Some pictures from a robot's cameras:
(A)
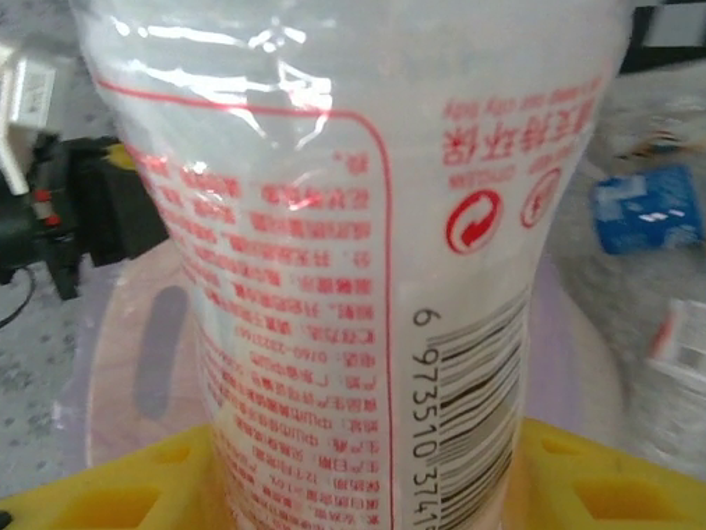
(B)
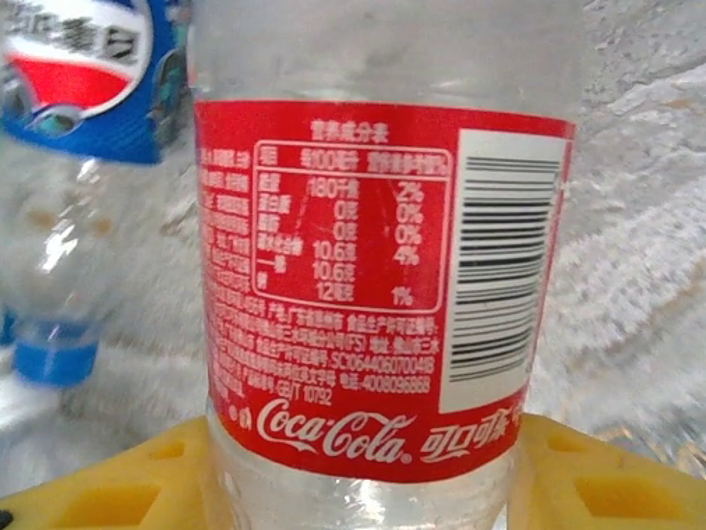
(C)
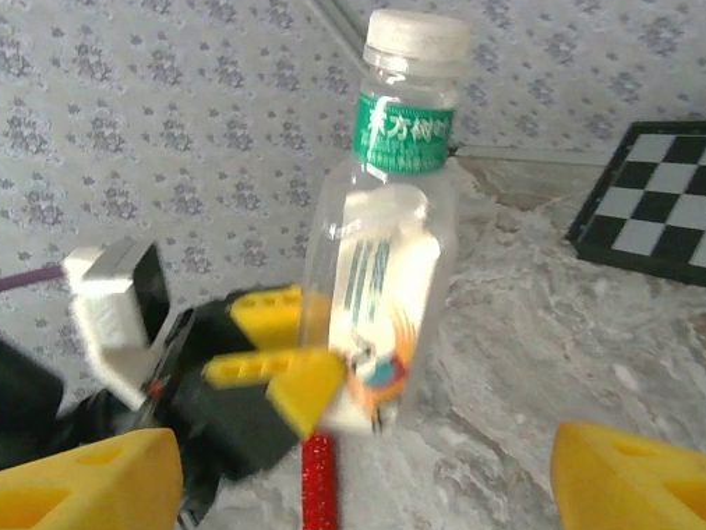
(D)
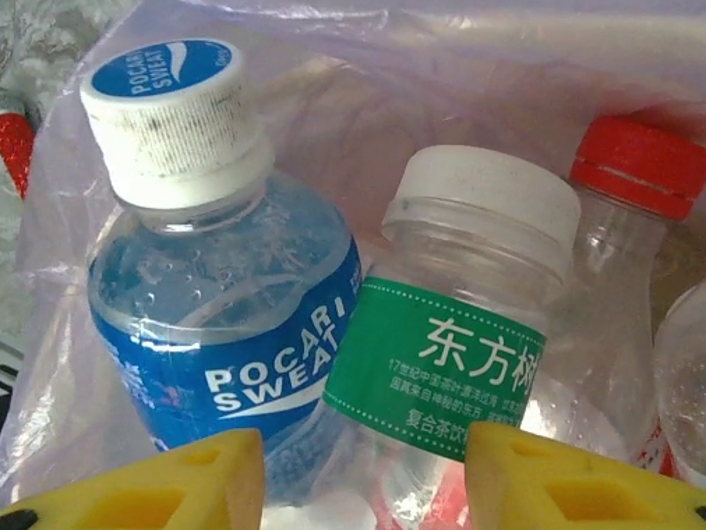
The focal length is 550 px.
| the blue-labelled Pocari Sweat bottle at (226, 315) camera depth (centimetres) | 10.8 |
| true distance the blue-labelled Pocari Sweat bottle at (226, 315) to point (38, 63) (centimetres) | 66.0 |
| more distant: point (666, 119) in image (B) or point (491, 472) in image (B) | point (666, 119) in image (B) |
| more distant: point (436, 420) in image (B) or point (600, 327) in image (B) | point (600, 327) in image (B) |
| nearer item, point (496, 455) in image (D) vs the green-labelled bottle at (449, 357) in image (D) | point (496, 455) in image (D) |
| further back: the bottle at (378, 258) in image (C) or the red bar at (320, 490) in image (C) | red bar |
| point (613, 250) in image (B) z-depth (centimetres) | 17.6 |
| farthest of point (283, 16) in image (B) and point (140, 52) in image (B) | point (140, 52) in image (B) |
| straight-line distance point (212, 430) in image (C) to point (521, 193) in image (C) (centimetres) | 61.8 |
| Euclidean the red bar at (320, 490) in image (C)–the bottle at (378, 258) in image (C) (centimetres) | 49.6 |
